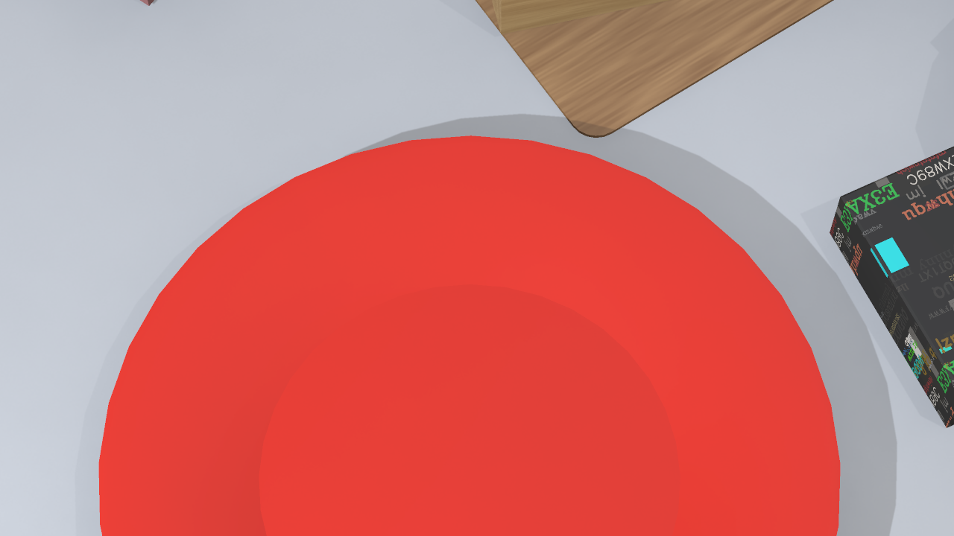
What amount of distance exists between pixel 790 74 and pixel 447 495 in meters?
0.206

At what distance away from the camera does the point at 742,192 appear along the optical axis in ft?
2.875

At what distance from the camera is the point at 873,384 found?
84.5cm

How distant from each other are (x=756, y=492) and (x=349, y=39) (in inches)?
9.01

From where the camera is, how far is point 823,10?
908mm

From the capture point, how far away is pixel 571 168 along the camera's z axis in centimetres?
86.3

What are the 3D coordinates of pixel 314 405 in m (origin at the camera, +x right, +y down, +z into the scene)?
(-0.056, 0.047, 0.838)

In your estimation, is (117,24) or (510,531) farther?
(117,24)

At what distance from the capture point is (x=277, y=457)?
830 mm

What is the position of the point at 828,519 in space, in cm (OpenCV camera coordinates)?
(11.6, 8.3, 80.8)

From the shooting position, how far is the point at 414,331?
850 mm

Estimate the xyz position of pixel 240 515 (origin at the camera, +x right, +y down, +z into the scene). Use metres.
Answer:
(-0.079, 0.083, 0.819)

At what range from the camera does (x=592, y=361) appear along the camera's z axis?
84.5 centimetres

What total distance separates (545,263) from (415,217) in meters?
0.048

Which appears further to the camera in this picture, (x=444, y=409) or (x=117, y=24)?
(x=117, y=24)

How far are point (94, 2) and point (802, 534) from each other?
0.328m

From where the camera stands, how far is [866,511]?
82.6 cm

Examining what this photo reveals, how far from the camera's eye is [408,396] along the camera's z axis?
0.839 metres

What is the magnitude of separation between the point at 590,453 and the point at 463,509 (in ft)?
0.156

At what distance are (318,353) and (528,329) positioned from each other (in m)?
0.073

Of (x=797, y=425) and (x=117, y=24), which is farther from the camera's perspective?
(x=117, y=24)
